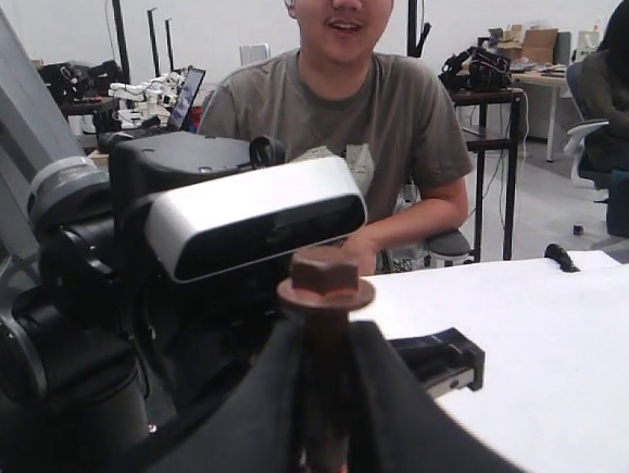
How far back from the lens is point (186, 36)?
A) 236.9 in
B) 155.4 in

B

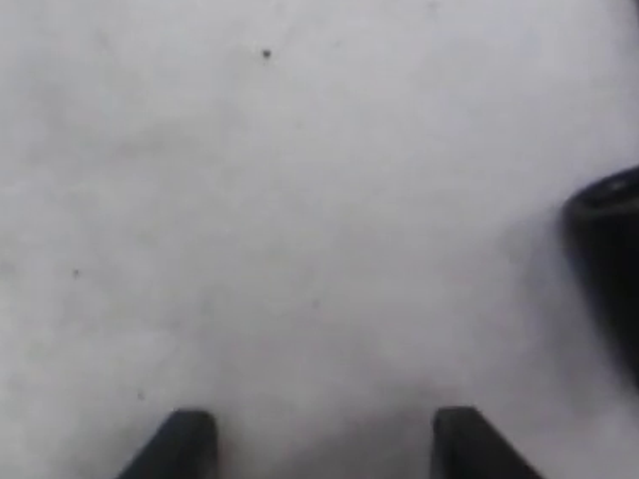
How far back from the lens is point (427, 236)?
A) 4.8 in
B) 3.0 in

A

